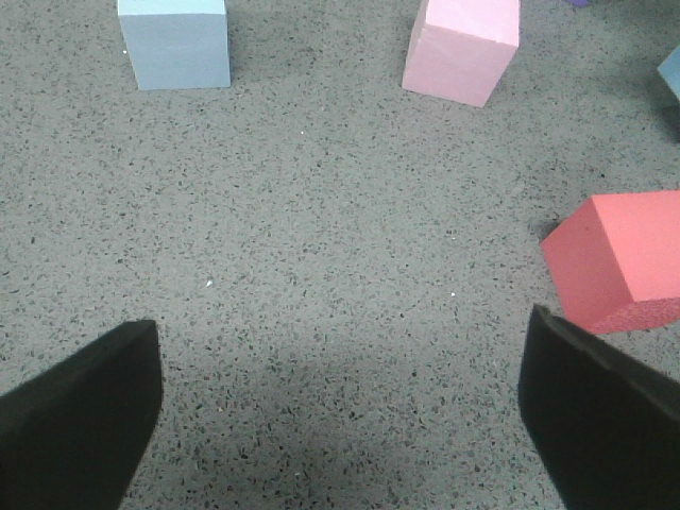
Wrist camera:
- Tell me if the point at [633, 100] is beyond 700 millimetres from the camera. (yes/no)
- no
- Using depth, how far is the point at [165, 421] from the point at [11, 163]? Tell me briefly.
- Estimated: 180 millimetres.
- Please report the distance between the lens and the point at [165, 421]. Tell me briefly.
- 256 millimetres or so.
